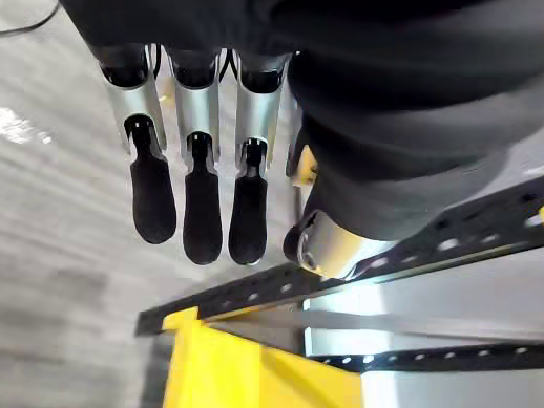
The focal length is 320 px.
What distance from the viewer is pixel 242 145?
122 mm

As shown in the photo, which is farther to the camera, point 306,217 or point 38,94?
point 38,94

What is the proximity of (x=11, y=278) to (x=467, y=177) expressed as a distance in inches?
24.08

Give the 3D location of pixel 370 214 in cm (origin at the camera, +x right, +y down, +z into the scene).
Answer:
(2.9, 0.3, 9.3)

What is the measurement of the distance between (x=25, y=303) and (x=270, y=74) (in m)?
0.564

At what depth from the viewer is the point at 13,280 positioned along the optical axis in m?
0.479

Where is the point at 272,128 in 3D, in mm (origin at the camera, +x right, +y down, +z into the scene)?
(0, -28, 117)

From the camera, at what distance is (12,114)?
0.566 metres

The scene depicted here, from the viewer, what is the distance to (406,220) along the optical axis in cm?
9.3

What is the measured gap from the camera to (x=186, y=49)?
79mm

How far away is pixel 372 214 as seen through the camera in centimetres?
9.3

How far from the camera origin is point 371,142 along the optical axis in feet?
0.228

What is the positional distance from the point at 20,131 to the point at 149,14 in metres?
0.662

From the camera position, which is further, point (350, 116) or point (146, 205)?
point (146, 205)

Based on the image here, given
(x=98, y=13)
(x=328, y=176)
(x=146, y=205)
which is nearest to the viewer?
(x=98, y=13)

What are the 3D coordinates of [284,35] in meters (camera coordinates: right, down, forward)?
(0.002, -0.034, 0.063)

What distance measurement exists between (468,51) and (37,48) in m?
0.840

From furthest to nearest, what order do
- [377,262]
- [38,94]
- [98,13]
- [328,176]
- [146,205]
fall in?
1. [38,94]
2. [377,262]
3. [146,205]
4. [328,176]
5. [98,13]

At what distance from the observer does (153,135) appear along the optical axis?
119 millimetres

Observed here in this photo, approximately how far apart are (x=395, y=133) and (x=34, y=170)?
66.0cm

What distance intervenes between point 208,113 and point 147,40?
46 millimetres

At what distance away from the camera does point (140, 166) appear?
0.120 metres
